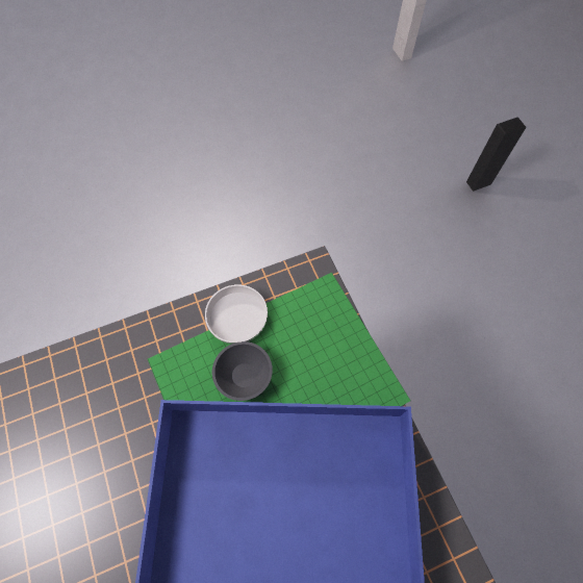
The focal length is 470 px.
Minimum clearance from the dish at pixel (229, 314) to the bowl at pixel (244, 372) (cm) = 1.0
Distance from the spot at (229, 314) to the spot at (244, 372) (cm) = 11.7
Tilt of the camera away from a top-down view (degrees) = 25
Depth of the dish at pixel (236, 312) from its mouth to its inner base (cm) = 2.1
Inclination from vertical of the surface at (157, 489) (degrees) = 1
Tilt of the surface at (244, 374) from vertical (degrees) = 90
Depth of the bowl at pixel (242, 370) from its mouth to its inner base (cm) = 3.4
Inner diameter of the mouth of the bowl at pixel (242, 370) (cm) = 9.5
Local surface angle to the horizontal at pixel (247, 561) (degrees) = 0
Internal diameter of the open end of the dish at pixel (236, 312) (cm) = 11.2
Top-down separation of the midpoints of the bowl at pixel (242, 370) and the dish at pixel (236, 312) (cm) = 11.5
